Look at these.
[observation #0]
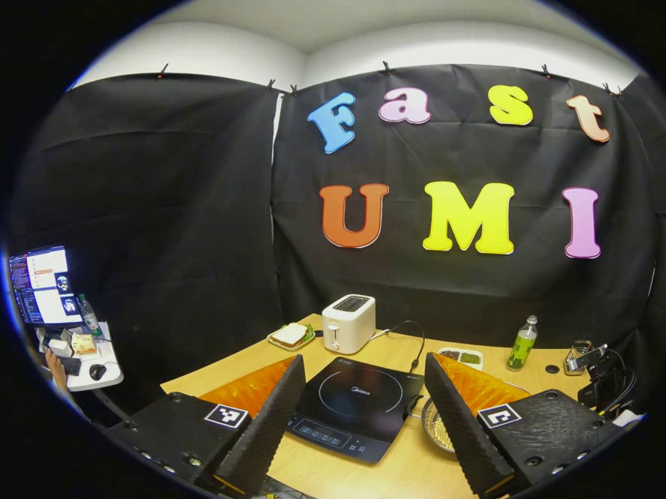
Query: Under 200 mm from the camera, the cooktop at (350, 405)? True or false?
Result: false
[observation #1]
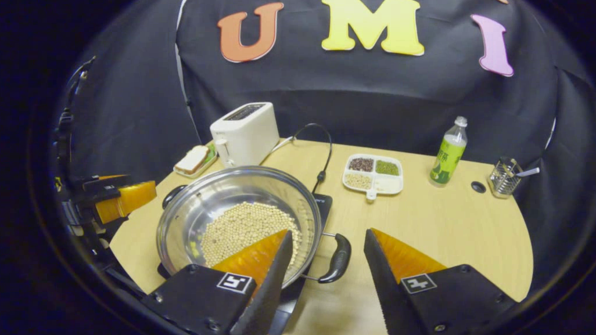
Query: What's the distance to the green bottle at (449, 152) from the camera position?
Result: 338 mm
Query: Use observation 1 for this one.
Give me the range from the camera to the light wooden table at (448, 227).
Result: 296 mm
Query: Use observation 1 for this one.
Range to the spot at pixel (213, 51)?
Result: 640 mm
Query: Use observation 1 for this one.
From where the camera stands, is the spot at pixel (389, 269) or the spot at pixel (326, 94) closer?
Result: the spot at pixel (389, 269)
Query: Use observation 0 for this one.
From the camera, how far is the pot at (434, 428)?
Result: 286 mm
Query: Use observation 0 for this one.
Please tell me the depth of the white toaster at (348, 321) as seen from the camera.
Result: 676 mm
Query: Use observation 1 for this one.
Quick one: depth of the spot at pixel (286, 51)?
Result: 575 mm
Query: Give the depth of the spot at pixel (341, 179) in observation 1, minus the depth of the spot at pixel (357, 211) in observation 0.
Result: -442 mm
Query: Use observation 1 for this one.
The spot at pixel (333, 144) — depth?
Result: 640 mm
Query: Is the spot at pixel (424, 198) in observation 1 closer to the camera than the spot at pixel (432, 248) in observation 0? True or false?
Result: true
